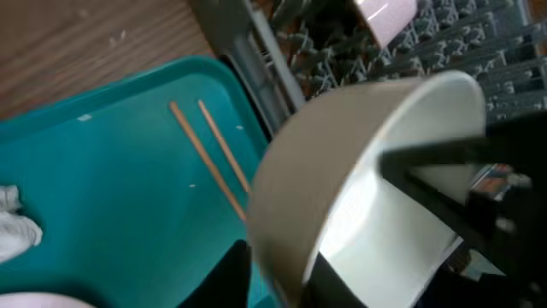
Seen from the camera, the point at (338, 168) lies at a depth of 2.5 in.
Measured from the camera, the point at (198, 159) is 11.9 in away.
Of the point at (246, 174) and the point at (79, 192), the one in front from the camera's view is the point at (79, 192).
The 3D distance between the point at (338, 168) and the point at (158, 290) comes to 11.6 in.
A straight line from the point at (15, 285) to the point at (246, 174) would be 9.0 in long.
